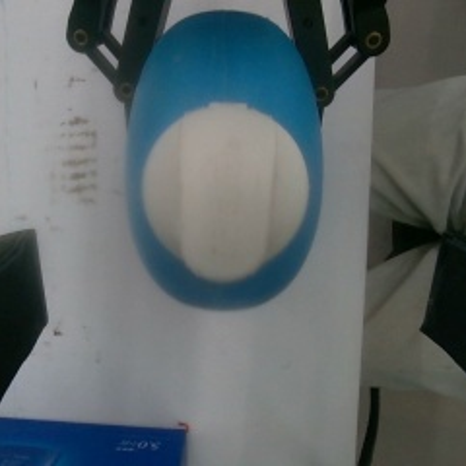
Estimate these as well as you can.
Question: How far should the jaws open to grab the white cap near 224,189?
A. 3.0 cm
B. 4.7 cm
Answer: A

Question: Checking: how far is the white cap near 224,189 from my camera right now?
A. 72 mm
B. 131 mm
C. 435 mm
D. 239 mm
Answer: A

